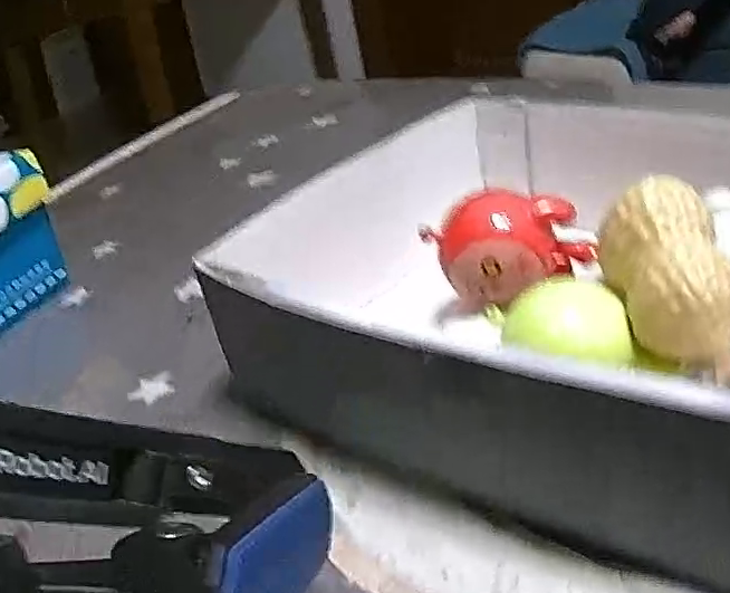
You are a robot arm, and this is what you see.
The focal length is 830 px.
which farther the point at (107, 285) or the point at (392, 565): point at (107, 285)
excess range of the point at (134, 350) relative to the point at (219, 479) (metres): 0.241
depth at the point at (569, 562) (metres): 0.247
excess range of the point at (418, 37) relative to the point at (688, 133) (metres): 2.372
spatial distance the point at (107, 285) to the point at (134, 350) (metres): 0.098
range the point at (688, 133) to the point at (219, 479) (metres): 0.274
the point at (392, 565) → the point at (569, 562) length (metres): 0.059
